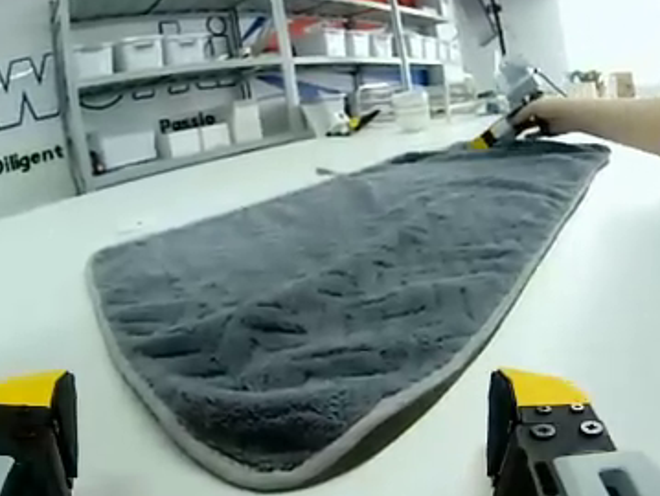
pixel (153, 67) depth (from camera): 6.6 feet
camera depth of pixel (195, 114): 9.1 feet
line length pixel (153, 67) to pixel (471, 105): 6.0 feet
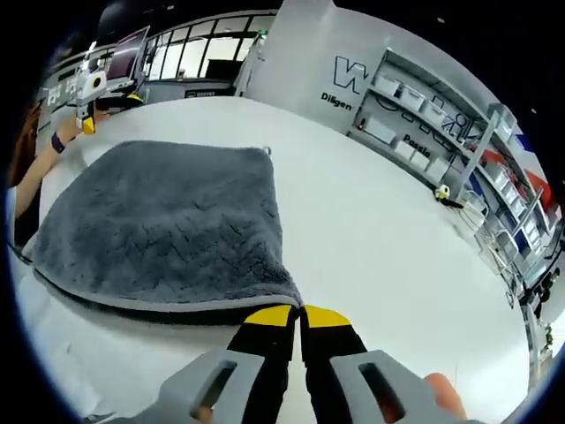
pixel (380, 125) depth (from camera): 6.2 feet
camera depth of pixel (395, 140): 6.5 feet
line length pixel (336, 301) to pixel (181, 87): 8.5 feet
